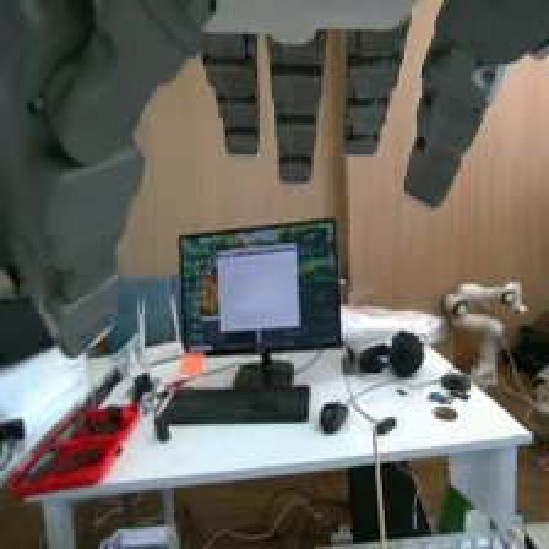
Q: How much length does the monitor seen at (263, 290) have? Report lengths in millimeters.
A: About 540 mm
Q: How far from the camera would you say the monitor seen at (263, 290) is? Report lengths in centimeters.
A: About 115.3 cm
